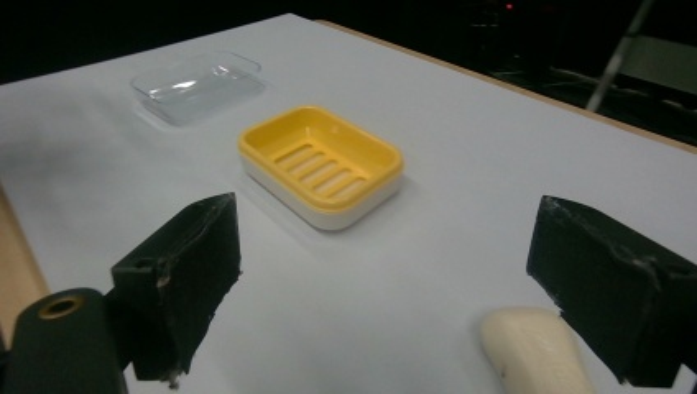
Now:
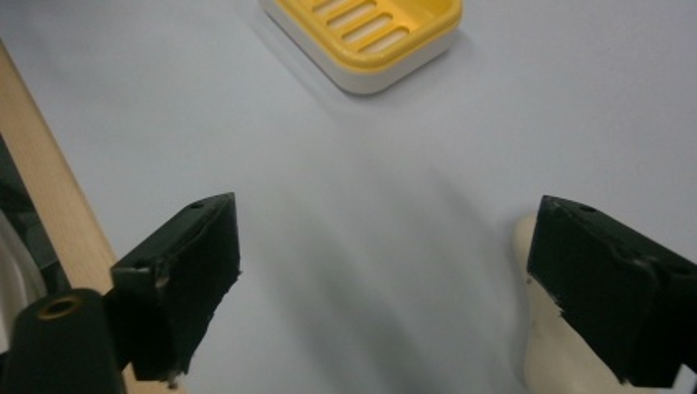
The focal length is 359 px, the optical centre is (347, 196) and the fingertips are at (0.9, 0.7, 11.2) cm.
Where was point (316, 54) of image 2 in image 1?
[292, 202]
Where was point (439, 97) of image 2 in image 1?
[398, 227]
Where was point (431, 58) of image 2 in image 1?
[386, 197]
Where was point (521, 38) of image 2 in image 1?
[454, 177]
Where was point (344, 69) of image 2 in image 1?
[316, 211]
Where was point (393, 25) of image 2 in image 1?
[353, 176]
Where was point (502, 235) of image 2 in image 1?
[468, 334]
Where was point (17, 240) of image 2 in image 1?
out of view
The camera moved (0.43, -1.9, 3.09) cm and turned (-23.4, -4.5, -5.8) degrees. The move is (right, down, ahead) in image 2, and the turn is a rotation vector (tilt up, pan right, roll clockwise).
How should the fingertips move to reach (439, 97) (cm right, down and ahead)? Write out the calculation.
Match in image 1: (398, 227)
Lens distortion: small
Corrected for the turn = (398, 227) rotated by (23.4, 4.5, 5.8) degrees = (435, 83)
Shift in y = 83 - 97 = -14 px
Pixels from centre = 83 - 196 = -113 px
Depth = (focal length × move down - pixels from centre × move ahead) / shift = (359 × (-1.9) - (-113) × 3.09) / (-14) = (-682.1 - (-349.17)) / (-14) = -332.93 / (-14) = 23.8 cm
Right of the camera = (x - centre x) × depth / focal length = (439 - 347) × 23.8 / 359 = 6.1 cm
Down from the camera = (y - centre y) × depth / focal length = (97 - 196) × 23.8 / 359 = -6.6 cm
From the fingertips = (right, down, depth) - fingertips = (6.1, -6.6, 23.8) - (0.9, 0.7, 11.2) = (5.2, -7.3, 12.6) cm
Between the fingers? no
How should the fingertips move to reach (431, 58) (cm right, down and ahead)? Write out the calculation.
Match in image 1: (386, 197)
Lens distortion: small, but the parallax is too slight for a reliable depth
Depth ≈ 23.6 cm
Right of the camera = (x - centre x) × depth / focal length = (431 - 347) × 23.6 / 359 = 5.5 cm
Down from the camera = (y - centre y) × depth / focal length = (58 - 196) × 23.6 / 359 = -9.1 cm
From the fingertips = (right, down, depth) - fingertips = (5.5, -9.1, 23.6) - (0.9, 0.7, 11.2) = (4.6, -9.8, 12.4) cm
Between the fingers? no
